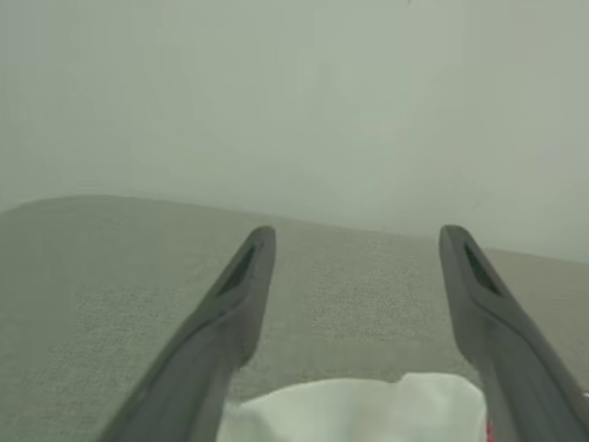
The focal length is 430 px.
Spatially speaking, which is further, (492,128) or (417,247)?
(492,128)

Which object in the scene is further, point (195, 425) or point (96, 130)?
point (96, 130)

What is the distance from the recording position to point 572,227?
591 millimetres

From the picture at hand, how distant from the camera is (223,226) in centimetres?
41.2

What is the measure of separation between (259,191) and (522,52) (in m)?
0.387

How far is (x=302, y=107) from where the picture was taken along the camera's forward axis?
1.760 ft

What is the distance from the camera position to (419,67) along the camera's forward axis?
1.653 feet

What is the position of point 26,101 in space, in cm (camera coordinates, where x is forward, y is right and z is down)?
(55.9, -33.3, -15.0)

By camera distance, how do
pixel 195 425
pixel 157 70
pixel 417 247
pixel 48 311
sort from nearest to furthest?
pixel 195 425 → pixel 48 311 → pixel 417 247 → pixel 157 70

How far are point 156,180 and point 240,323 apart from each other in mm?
545

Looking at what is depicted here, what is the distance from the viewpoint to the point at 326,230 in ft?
1.405

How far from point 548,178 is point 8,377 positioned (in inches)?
24.22

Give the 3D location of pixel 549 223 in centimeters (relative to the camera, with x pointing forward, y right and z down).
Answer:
(58.9, 37.8, 0.4)

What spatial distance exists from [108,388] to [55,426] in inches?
1.10

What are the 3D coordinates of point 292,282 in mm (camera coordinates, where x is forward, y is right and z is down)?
(337, -1, 48)

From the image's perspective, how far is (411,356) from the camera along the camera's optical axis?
0.278 meters

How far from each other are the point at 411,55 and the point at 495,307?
48.8 cm

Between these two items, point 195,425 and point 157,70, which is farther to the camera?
point 157,70

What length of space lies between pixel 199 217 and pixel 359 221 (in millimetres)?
257

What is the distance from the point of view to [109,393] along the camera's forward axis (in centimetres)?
24.0

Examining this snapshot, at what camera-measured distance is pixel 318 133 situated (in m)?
0.550

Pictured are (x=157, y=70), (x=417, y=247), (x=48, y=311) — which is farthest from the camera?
(x=157, y=70)

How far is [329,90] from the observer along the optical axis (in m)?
0.525
